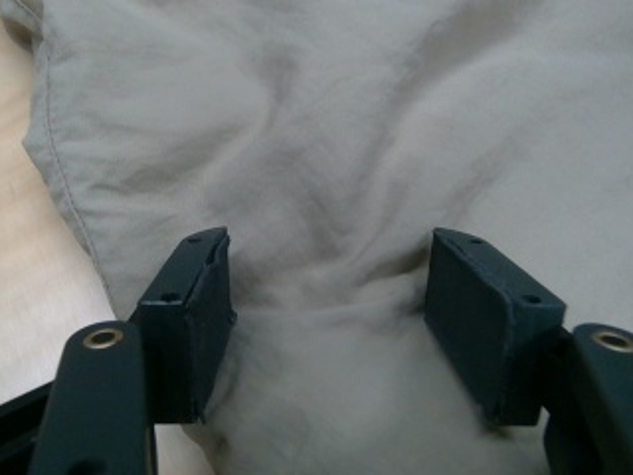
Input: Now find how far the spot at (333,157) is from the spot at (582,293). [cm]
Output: 6.4cm
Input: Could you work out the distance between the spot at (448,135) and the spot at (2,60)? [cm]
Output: 15.6cm
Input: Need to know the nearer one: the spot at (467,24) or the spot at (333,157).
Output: The spot at (333,157)
